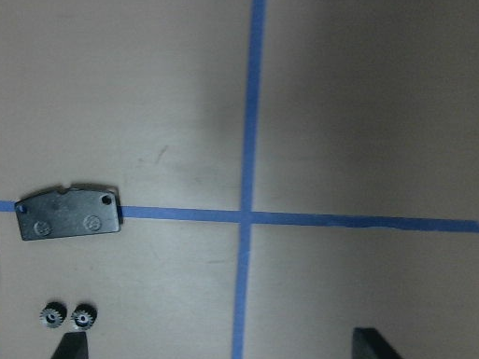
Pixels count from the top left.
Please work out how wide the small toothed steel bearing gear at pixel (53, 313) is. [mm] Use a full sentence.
The small toothed steel bearing gear at pixel (53, 313) has a width of 22 mm.
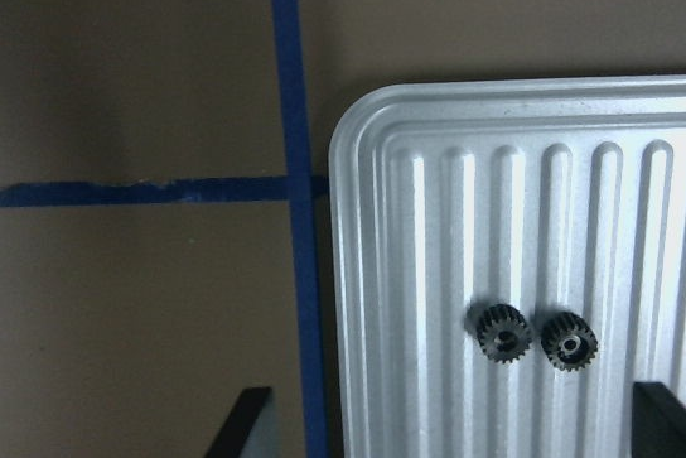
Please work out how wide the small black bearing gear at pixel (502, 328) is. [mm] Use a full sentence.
The small black bearing gear at pixel (502, 328) has a width of 22 mm.
